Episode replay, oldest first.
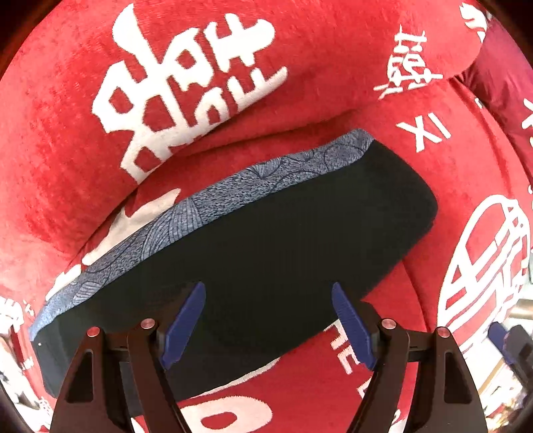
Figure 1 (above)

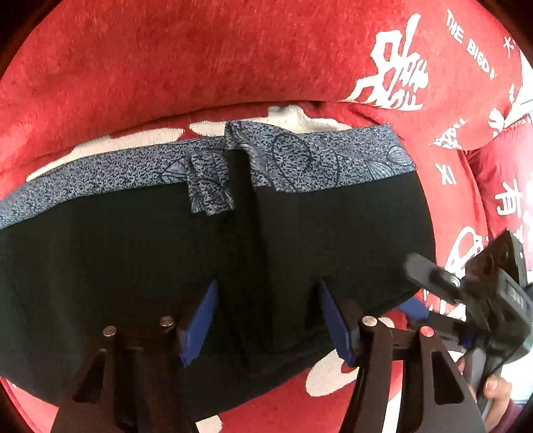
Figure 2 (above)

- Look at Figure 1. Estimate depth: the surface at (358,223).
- 17.1 cm
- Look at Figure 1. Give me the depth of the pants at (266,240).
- 17.2 cm
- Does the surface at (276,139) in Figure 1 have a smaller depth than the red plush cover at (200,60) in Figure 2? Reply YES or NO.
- NO
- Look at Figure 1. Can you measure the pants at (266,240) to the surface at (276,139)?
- 12.0 cm
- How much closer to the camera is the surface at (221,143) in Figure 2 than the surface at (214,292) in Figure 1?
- 2.1 cm
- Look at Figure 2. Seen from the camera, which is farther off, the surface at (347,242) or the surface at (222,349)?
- The surface at (347,242)
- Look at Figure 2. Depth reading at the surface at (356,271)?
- 12.9 cm
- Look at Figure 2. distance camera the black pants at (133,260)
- 10.5 cm
